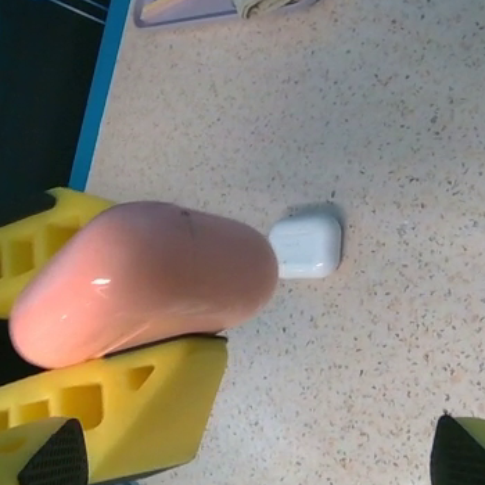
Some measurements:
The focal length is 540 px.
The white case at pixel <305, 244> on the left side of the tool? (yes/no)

No

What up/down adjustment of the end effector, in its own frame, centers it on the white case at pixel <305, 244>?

Down by 9.4 cm.

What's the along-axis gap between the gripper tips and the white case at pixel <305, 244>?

Roughly 26.5 cm.

